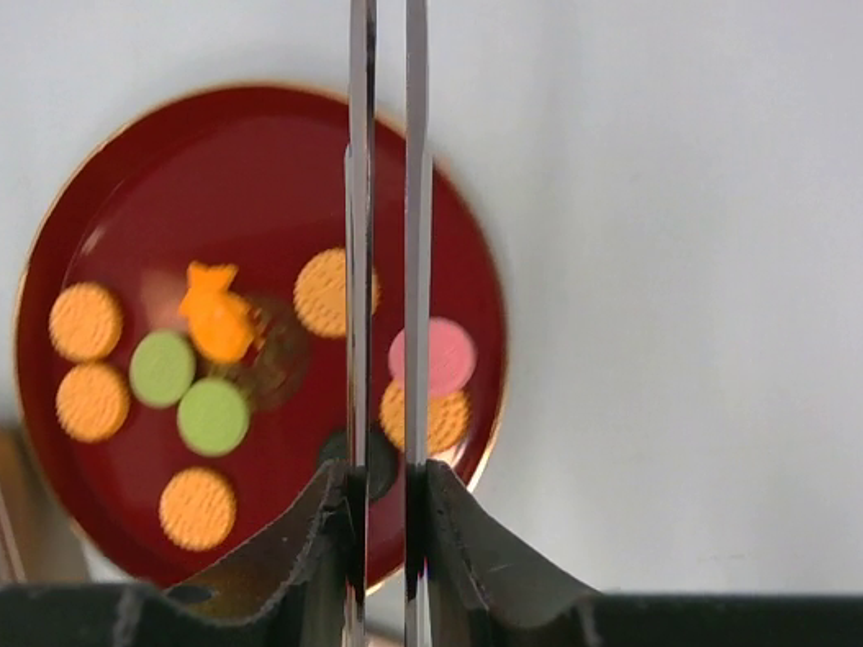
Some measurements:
Prompt: How far should I advance the hand so its fingertips are level with the red plate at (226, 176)? Give it in centimetres.
Response: 26

Prompt: How far should I advance the hand so its fingertips are level with the orange fish-shaped cookie? Give it in centimetres.
Response: 18

Prompt: Is the orange fish-shaped cookie to the gripper's left or to its right?
Response: left

Prompt: How far to the left or right of where the gripper is pointing is the red plate? Give it in centimetres.
Response: 10 left

